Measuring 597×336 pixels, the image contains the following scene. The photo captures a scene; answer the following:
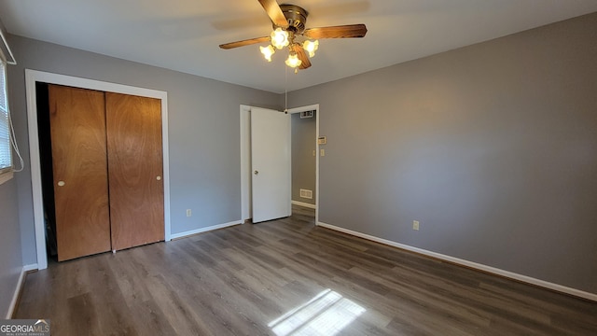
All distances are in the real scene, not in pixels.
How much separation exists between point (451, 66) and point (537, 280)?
2309 millimetres

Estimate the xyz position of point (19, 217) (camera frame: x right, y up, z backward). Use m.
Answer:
(-2.79, -0.49, -2.43)

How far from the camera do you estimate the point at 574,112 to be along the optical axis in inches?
83.2

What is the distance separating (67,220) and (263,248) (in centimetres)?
224

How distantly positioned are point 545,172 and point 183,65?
4.18 metres

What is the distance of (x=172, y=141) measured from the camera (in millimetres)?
3432

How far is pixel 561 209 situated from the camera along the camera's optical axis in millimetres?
2197

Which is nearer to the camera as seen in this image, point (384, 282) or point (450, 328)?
point (450, 328)

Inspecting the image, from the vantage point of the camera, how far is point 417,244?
306cm

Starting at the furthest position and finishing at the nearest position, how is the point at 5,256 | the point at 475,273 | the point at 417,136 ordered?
1. the point at 417,136
2. the point at 475,273
3. the point at 5,256

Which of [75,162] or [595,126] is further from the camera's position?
[75,162]

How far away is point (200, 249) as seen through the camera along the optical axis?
3.15m

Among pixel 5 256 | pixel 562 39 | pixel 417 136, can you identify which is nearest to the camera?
pixel 5 256

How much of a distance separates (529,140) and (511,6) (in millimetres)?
1204

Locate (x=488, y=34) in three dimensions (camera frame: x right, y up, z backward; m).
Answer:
(1.84, 1.30, -2.36)

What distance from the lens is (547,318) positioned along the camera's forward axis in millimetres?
1864

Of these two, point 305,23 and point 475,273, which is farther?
point 475,273

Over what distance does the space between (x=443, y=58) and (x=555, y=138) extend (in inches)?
52.1

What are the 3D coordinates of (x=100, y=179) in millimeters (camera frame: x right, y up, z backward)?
(-2367, -139, -2906)

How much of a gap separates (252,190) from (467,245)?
3.19 metres

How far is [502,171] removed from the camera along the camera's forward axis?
2455 mm

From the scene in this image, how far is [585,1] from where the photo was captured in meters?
1.86

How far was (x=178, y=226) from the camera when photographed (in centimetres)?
356
